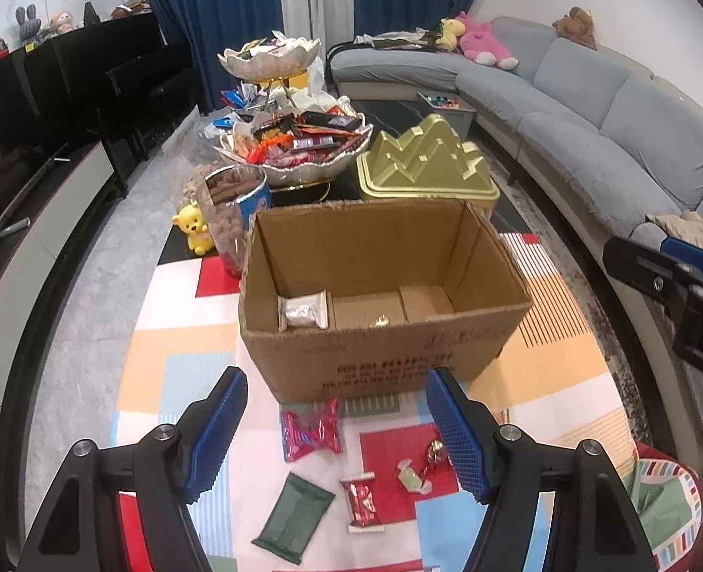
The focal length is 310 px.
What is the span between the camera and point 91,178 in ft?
3.34

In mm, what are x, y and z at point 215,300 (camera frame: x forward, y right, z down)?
(409, -193, 21)

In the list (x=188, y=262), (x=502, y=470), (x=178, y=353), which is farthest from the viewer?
(x=188, y=262)

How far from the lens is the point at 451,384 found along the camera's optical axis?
0.330ft

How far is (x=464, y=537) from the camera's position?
22.1 cm

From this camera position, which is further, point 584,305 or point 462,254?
point 584,305

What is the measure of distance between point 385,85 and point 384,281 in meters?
1.67

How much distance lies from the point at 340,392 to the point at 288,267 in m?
0.15

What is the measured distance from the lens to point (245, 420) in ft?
1.01

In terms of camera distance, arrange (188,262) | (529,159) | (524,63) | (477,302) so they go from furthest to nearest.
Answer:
1. (524,63)
2. (529,159)
3. (188,262)
4. (477,302)

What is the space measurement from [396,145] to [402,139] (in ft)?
0.06

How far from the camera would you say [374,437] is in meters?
0.30

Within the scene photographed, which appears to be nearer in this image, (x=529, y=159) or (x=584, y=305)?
(x=584, y=305)

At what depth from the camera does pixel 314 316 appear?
354 mm

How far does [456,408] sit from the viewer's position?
0.290ft

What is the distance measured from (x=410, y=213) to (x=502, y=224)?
0.30 meters

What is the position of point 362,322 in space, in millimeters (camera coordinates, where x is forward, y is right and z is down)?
(378, 14, 45)

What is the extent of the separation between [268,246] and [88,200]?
137.8 centimetres

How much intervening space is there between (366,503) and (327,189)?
0.51 meters

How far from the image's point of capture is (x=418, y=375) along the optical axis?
0.942ft

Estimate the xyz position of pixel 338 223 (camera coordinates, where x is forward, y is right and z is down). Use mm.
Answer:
(313, -13, -64)

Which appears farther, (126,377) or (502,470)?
(126,377)

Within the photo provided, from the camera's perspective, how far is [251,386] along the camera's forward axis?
0.33 meters
